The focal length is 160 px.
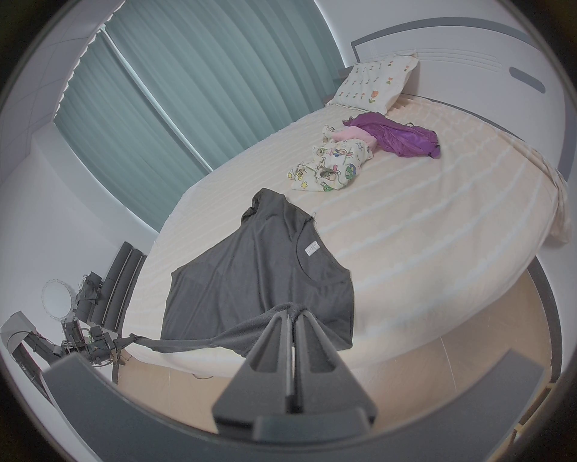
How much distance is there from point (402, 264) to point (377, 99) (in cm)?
83.0

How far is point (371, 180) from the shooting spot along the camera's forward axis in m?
0.386

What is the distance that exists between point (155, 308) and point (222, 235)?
43.8 centimetres

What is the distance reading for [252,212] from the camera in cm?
52.3

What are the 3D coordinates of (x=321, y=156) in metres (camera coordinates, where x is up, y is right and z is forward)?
(0.247, 0.110, 0.489)

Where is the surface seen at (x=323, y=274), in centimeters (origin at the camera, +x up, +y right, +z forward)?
(-8.3, 6.8, 28.9)

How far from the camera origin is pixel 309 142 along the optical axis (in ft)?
2.349

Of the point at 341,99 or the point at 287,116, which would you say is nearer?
the point at 341,99

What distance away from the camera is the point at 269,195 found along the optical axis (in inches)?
20.82

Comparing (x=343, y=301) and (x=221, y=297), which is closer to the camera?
(x=343, y=301)

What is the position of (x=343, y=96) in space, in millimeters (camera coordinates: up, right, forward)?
(948, 387, 859)

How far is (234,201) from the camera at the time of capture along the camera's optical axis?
67.8cm

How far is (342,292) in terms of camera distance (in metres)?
0.254

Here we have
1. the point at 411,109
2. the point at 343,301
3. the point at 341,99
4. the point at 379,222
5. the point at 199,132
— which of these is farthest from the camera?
the point at 199,132

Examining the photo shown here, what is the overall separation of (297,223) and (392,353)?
0.336m

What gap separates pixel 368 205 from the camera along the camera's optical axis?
34.3 centimetres

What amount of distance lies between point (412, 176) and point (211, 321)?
2.074 feet

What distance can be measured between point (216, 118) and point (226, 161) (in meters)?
0.474

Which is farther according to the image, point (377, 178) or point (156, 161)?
point (156, 161)

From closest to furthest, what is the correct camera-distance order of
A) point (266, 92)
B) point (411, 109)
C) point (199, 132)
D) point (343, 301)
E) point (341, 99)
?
point (343, 301) < point (411, 109) < point (341, 99) < point (266, 92) < point (199, 132)

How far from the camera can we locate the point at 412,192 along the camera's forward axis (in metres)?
0.303

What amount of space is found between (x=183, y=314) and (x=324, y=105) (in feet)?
6.396

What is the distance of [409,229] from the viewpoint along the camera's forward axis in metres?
0.262
